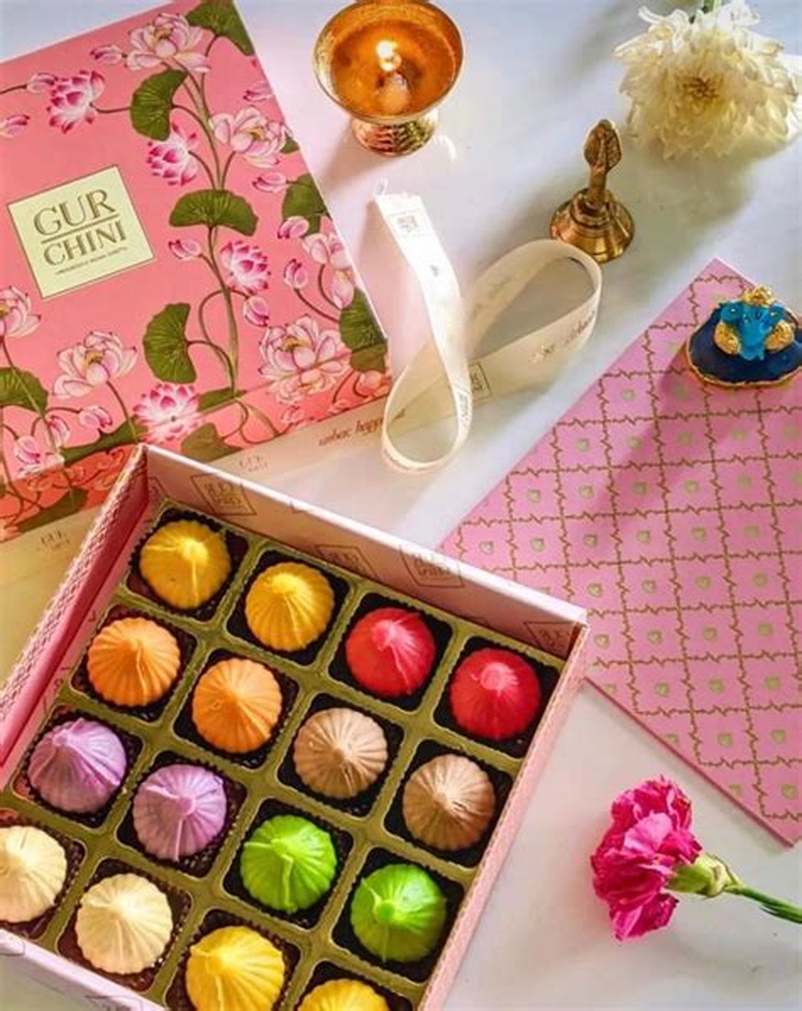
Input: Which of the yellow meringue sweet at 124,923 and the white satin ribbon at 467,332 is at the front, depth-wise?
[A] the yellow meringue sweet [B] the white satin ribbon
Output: [A]
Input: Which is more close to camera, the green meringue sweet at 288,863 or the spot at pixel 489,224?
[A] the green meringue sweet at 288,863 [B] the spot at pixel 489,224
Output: [A]
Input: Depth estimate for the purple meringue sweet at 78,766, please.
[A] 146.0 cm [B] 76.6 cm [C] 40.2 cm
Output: [B]
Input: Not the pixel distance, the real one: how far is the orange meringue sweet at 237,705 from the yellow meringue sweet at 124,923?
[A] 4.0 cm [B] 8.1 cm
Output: [B]
